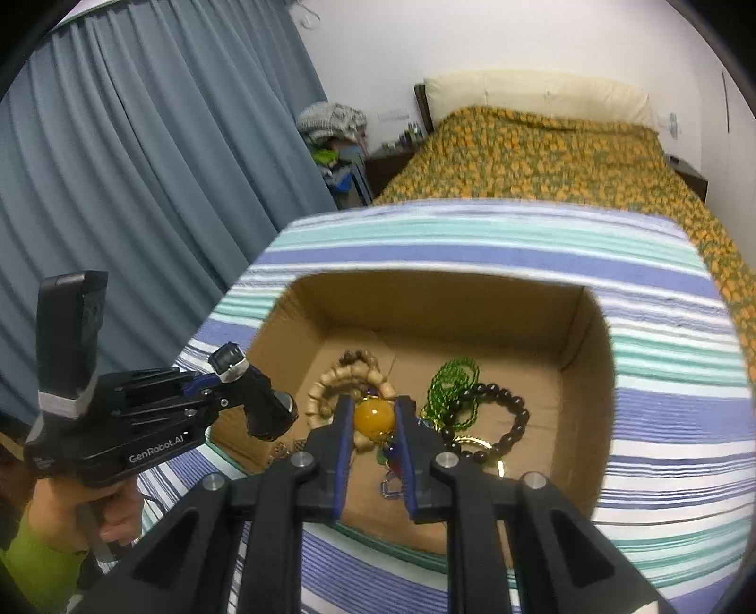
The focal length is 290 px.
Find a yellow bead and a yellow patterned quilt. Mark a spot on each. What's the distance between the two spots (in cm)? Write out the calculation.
Yellow bead: pixel (373, 414), depth ≈ 11.3 cm
Yellow patterned quilt: pixel (484, 152), depth ≈ 136.6 cm
Gap in the image plane ≈ 122.4 cm
Depth gap = 136.6 - 11.3 = 125.3 cm
Straight-line distance = √(gap in the image plane² + depth gap²) = √(122.4² + 125.3²) = 175.2 cm
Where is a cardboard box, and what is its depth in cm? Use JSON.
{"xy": [539, 339], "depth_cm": 23.1}
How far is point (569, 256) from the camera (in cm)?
32.3
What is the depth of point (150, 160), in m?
0.86
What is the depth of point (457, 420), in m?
0.23
